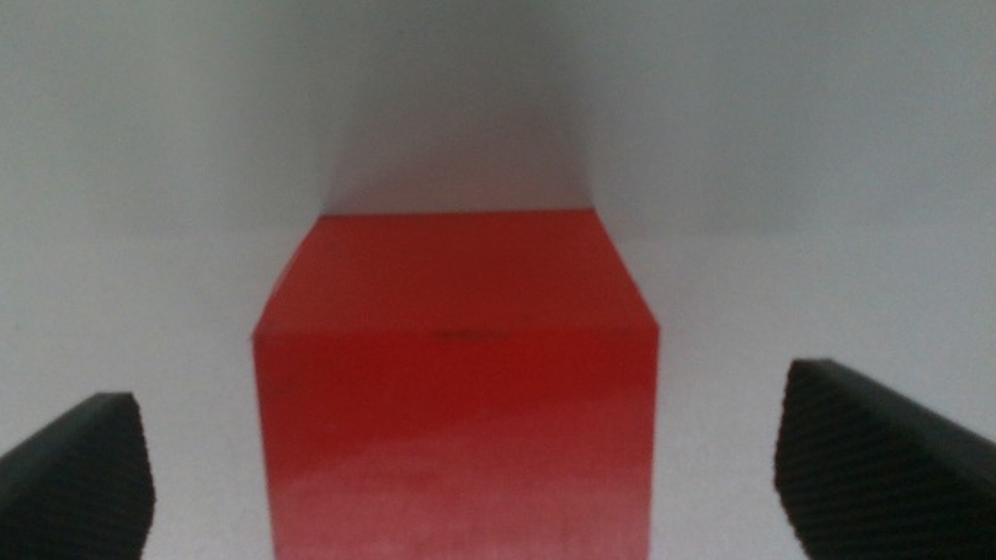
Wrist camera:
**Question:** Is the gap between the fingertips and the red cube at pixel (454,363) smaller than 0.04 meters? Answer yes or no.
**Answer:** Yes.

